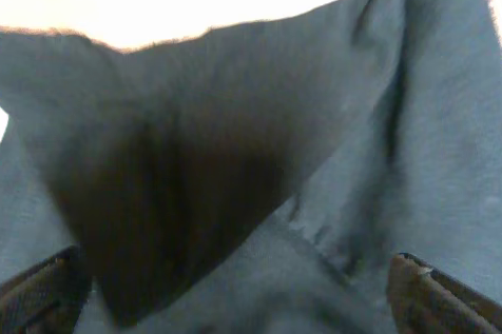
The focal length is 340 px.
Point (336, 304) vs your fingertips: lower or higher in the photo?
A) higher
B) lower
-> B
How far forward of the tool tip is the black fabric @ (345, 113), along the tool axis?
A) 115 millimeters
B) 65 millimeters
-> B
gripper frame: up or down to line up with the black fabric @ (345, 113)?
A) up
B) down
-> A
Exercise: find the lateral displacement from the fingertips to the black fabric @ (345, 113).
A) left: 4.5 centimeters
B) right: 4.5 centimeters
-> B
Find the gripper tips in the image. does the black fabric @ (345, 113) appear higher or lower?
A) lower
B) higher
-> B
